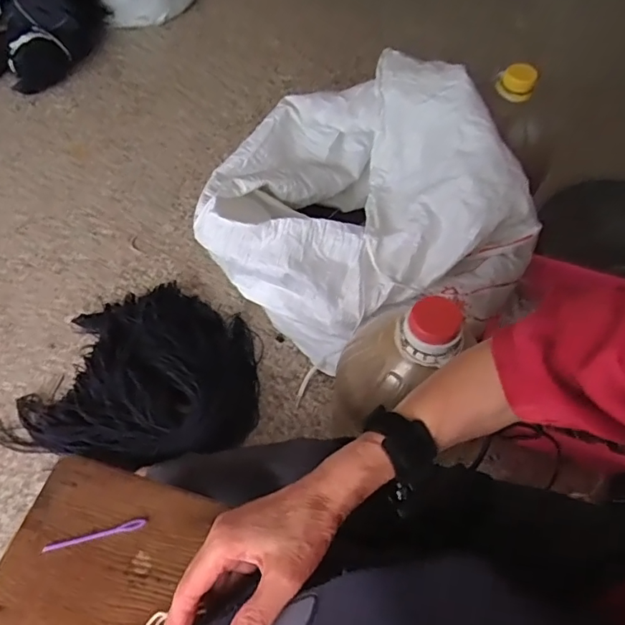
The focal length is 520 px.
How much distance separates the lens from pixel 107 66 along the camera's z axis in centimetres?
151.5

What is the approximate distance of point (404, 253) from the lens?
2.966ft

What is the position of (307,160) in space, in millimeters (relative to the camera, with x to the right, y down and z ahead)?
(-11, -349, 1201)

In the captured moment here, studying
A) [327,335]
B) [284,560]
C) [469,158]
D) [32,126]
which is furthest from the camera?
[32,126]

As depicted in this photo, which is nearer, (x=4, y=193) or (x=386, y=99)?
(x=386, y=99)

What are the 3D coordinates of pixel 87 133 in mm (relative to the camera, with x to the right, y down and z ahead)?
(-585, -464, 1353)

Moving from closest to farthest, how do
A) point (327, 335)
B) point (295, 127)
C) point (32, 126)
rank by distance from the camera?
point (327, 335)
point (295, 127)
point (32, 126)

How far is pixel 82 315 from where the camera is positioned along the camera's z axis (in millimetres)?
1029

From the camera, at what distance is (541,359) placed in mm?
384

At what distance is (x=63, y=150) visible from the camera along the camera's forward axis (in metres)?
1.329

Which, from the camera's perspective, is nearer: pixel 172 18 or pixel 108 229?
pixel 108 229

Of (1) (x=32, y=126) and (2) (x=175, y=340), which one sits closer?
(2) (x=175, y=340)

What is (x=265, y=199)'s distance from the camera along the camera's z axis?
3.498ft

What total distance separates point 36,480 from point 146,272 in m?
0.465

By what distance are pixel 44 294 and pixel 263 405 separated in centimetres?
52.2

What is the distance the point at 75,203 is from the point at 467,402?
3.718ft

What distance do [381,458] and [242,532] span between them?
0.110 m

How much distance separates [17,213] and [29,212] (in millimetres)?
26

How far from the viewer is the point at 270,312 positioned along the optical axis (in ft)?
3.334

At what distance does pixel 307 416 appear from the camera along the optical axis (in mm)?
980

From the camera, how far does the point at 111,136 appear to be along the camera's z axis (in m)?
1.351

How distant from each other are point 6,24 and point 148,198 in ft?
2.301

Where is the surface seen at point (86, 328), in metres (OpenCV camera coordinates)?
(-0.448, 0.032, 1.032)
